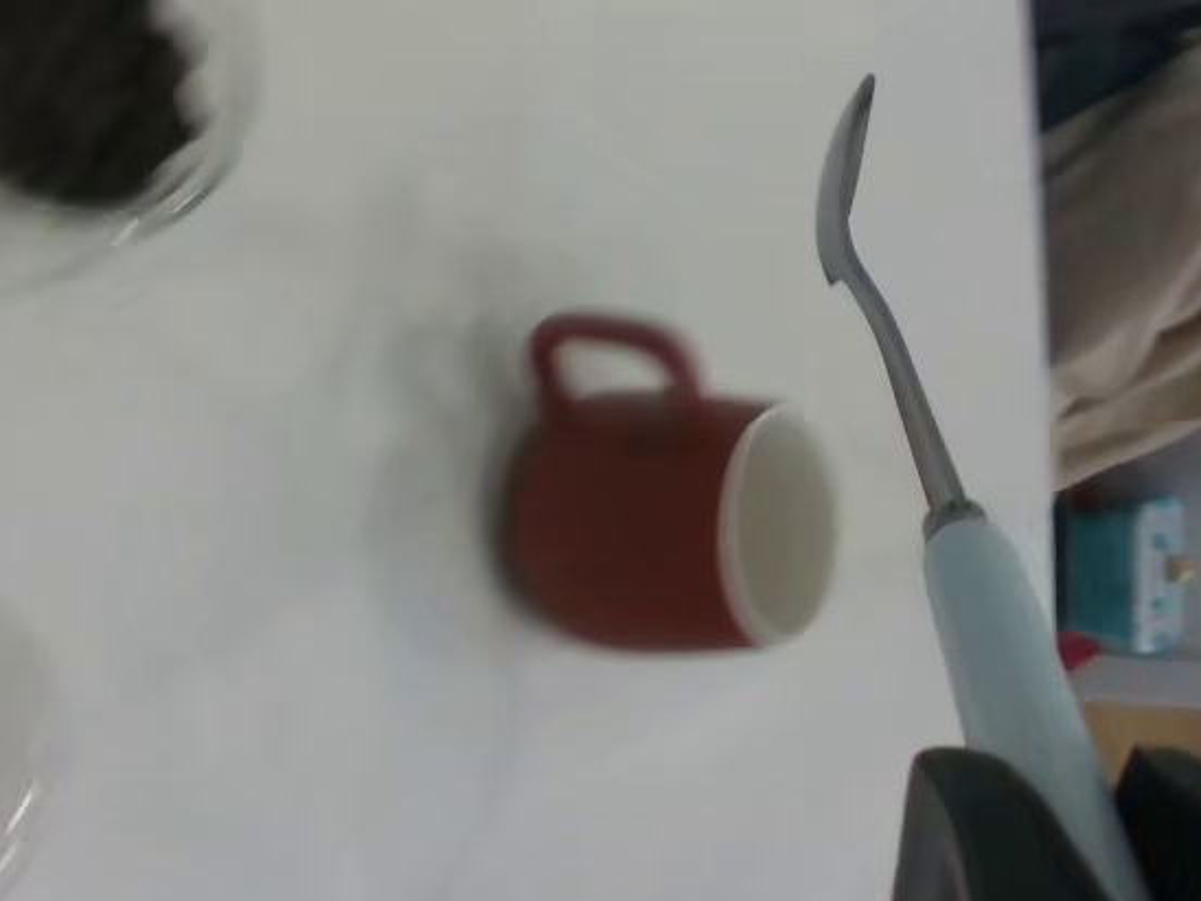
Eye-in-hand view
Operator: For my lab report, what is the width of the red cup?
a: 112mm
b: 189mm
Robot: a
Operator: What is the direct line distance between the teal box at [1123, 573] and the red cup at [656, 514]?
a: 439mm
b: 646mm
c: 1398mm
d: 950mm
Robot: c
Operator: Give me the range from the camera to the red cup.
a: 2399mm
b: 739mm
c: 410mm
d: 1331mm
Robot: c
